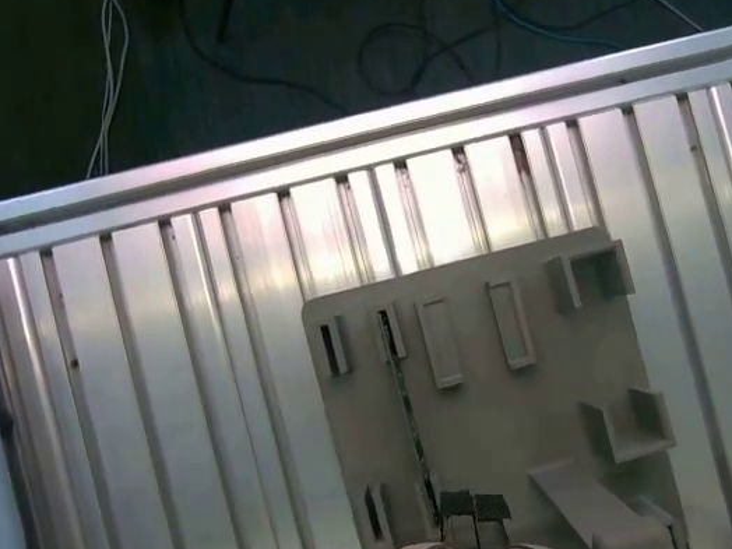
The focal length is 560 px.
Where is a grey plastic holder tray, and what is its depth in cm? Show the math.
Position in the image: (517, 352)
Opposite edges: (340, 457), (645, 377)
Apparent size = √((645 - 340)² + (457 - 377)²) = 315 px
Actual size ≈ 20.3 cm
Distance from the camera = focal length · actual size / apparent size = 560 · 20.3 / 315 = 36.1 cm
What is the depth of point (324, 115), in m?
1.183
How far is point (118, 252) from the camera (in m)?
0.360
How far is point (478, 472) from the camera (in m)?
0.353
